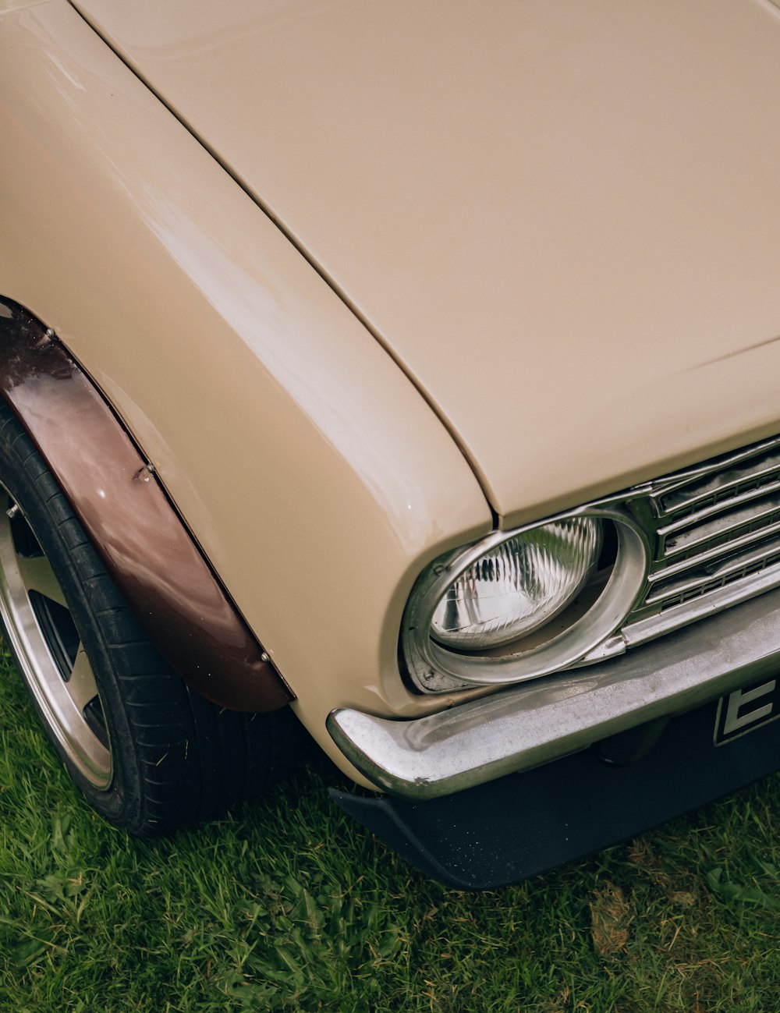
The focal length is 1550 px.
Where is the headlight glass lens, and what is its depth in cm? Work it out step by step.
Pixel: (518, 586)
Edge pixels: (434, 639), (600, 529)
Apparent size = sqrt((600 - 434)^2 + (639 - 529)^2) = 199 px
Actual size: about 16.2 cm
Depth = focal length * actual size / apparent size = 1550 * 16.2 / 199 = 126.2 cm
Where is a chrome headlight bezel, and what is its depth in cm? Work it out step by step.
Pixel: (534, 658)
Edge pixels: (404, 660), (650, 555)
Apparent size = sqrt((650 - 404)^2 + (660 - 555)^2) = 267 px
Actual size: about 22.2 cm
Depth = focal length * actual size / apparent size = 1550 * 22.2 / 267 = 128.9 cm
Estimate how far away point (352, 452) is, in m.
1.192
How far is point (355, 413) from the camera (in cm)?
120.2
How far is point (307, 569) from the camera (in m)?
1.243
